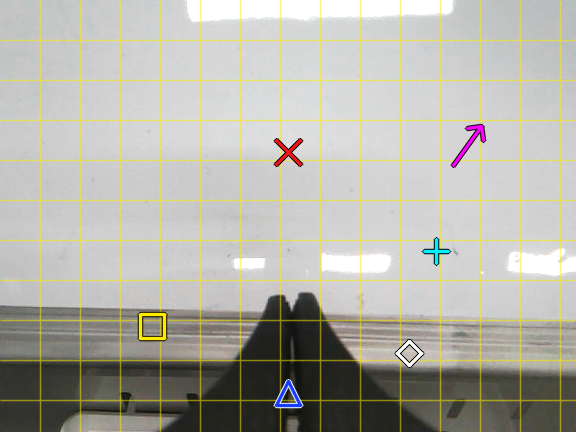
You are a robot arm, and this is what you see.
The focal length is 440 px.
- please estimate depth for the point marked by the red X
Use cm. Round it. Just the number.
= 17
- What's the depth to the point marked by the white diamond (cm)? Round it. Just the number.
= 16
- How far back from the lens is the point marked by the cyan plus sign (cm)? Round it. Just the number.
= 17
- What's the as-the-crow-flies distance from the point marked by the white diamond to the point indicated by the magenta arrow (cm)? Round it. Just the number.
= 9
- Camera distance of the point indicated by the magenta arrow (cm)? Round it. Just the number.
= 17
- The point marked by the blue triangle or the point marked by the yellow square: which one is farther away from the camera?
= point marked by the yellow square
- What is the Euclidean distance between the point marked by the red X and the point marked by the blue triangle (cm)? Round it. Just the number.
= 11
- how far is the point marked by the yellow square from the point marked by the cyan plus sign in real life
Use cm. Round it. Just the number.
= 11
